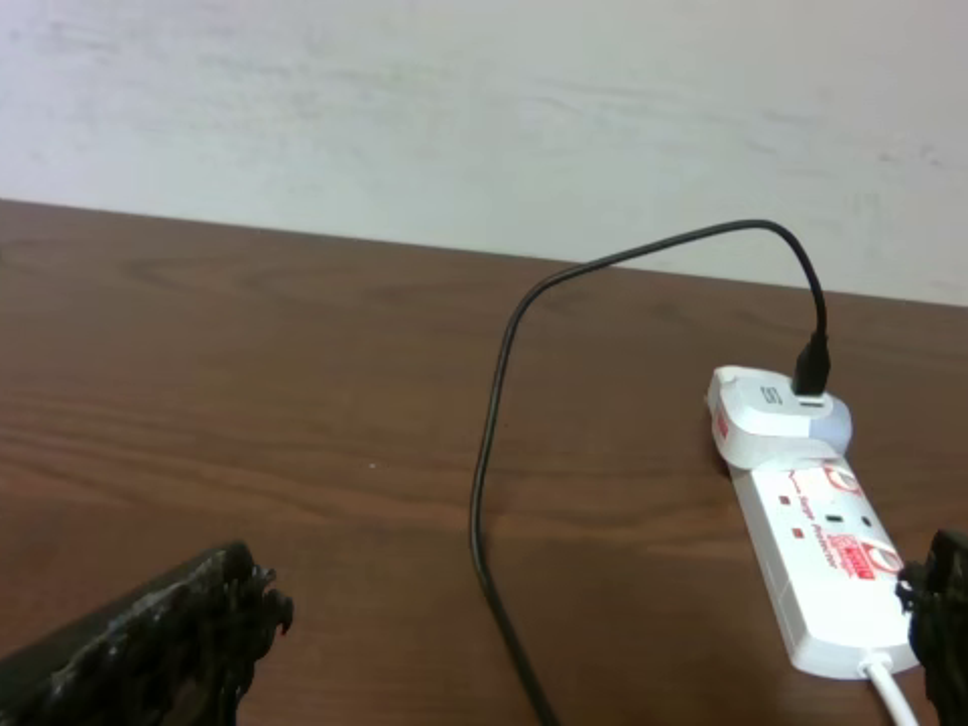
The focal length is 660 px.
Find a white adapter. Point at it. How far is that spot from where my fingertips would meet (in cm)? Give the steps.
Where the fingertips would meet: pixel (575, 599), depth ≈ 9.5 cm
White adapter: pixel (781, 434), depth ≈ 33.8 cm
Forward = object depth − fingertip depth = 33.8 − 9.5 = 24.3 cm
Right of the fingertips ≈ 10.6 cm
Down from the fingertips ≈ 0.4 cm
Total distance = √(forward² + right² + down²) = √(24.3² + 10.6² + 0.4²) = 26.5 cm
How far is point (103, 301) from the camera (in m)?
0.461
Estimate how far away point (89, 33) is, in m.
0.510
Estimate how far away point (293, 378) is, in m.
0.405
